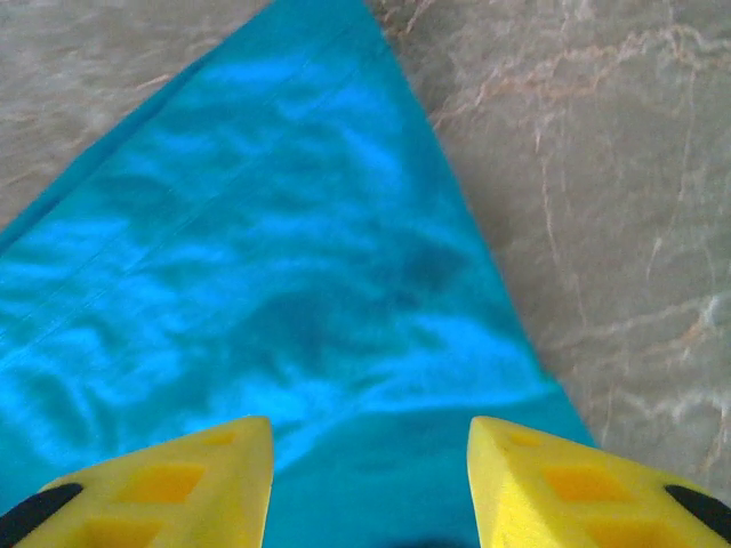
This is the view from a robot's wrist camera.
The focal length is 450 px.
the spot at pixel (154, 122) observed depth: 8.7 cm
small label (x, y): not visible
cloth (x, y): (287, 287)
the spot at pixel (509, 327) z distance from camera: 10.4 cm
